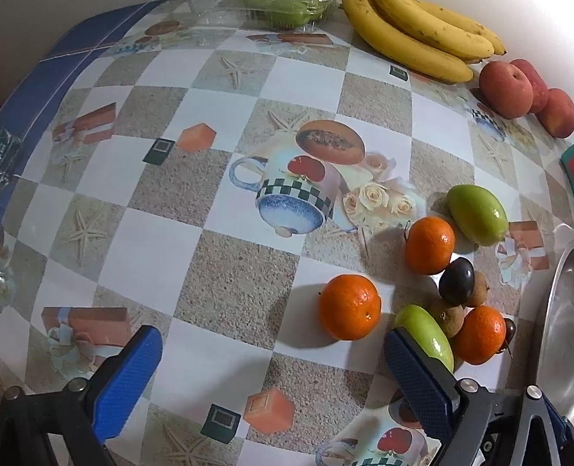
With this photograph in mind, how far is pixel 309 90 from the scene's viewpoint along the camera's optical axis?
217 millimetres

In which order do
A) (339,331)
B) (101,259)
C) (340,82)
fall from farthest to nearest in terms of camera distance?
(340,82), (101,259), (339,331)

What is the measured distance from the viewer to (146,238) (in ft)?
0.569

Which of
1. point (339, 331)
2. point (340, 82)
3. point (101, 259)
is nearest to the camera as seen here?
point (339, 331)

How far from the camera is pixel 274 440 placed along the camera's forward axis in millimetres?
133

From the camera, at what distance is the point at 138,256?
0.554 feet

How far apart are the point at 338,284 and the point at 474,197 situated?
0.122 meters

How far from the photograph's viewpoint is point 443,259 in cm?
14.5

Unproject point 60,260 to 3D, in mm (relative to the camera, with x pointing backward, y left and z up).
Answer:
(-164, 186, -19)

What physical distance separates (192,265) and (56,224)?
144 millimetres

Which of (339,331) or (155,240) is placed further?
(155,240)

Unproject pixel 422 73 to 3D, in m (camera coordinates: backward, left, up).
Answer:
(-0.242, -0.157, 0.184)

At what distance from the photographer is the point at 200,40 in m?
0.244

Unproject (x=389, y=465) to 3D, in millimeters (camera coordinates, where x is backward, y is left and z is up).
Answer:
(-125, -75, -160)

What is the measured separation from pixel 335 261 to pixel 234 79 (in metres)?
0.187

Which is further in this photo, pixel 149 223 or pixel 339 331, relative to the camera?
pixel 149 223

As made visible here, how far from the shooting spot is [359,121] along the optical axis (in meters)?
0.209

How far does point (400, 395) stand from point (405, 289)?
73 mm

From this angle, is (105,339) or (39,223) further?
(39,223)

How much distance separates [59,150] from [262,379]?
0.291 metres

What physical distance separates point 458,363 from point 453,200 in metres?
0.122

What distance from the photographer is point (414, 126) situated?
21.0 cm

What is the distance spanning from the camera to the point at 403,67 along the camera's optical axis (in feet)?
0.790
